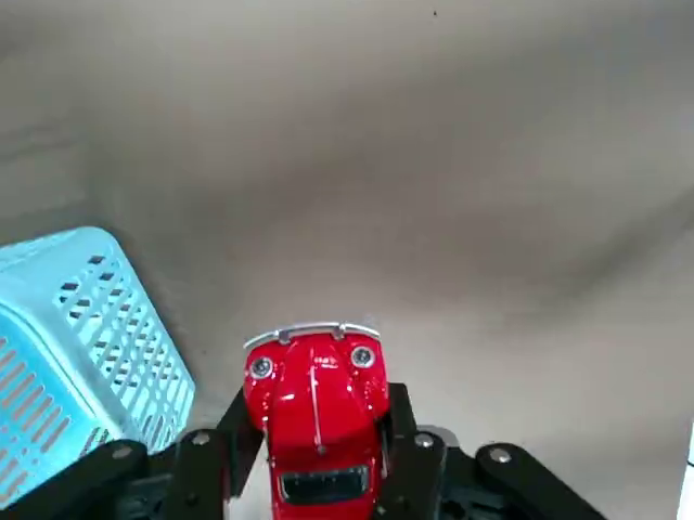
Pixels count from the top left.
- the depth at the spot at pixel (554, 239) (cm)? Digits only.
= 46.3
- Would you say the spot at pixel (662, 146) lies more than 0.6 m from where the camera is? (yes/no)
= no
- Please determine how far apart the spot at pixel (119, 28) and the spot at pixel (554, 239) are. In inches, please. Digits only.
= 18.6
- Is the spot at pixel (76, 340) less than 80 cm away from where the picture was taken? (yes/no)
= yes
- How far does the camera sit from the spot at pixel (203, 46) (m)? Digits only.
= 0.369
